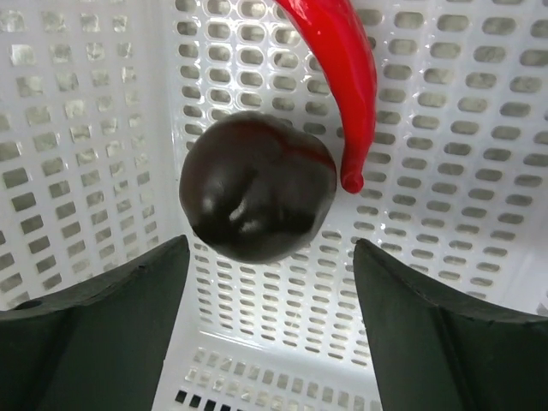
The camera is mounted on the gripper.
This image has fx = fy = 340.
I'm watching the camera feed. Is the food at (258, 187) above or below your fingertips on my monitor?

above

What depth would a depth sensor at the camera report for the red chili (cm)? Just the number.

11.2

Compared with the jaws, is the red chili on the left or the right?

right

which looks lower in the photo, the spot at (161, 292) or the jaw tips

the spot at (161, 292)

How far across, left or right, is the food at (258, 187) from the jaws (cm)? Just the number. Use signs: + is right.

-0.3

